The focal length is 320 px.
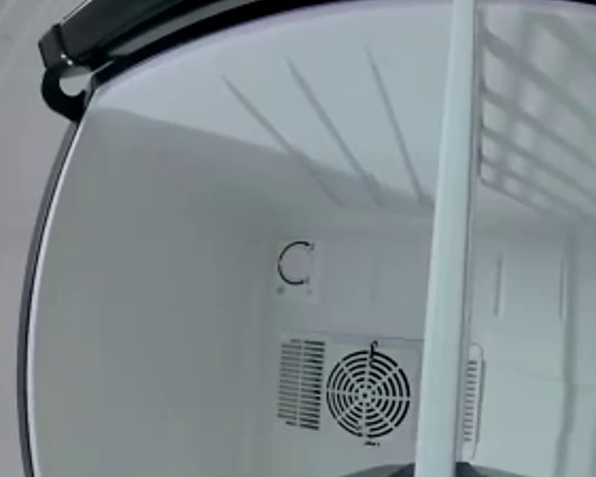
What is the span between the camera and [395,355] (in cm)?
25.5

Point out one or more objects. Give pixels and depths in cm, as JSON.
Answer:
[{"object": "shelf", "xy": [450, 295], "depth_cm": 8.2}]

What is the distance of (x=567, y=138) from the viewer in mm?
133

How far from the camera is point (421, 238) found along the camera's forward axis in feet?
0.885

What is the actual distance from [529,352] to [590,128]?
183 mm

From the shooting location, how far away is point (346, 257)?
30.6cm

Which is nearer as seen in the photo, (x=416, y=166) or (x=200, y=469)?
(x=416, y=166)

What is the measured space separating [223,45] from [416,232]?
0.201 meters

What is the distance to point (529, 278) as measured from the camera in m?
0.217

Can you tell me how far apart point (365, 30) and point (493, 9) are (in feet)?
0.170

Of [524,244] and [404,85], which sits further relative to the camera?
[524,244]

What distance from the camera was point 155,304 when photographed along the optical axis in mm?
249

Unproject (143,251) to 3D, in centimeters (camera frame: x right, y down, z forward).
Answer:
(-11.1, 0.6, 24.5)

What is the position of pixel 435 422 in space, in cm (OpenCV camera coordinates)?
(3.4, 5.0, 7.1)

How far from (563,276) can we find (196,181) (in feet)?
1.020

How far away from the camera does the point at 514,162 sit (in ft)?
0.547

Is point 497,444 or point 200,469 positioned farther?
point 200,469

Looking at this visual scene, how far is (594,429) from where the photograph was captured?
150 millimetres
